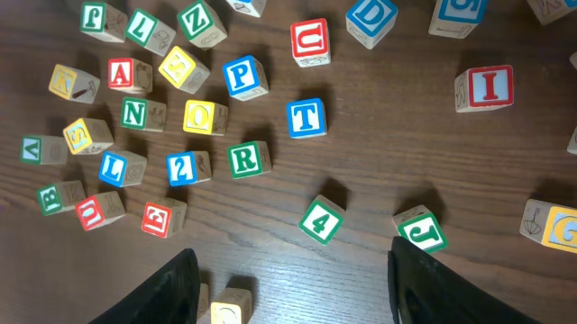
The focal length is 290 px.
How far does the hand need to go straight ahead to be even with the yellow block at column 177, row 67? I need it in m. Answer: 0.215m
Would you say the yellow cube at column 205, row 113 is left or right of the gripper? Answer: left
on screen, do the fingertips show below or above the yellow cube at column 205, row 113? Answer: below
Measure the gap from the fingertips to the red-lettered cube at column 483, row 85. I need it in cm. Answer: 21.2cm
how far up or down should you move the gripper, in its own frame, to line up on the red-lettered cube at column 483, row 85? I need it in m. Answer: up by 0.033m
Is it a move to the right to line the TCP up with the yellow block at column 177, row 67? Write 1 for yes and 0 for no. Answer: 0
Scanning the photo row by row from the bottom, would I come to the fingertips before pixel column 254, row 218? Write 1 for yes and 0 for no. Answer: 1
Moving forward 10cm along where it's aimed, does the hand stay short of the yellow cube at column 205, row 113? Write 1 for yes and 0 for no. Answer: 1
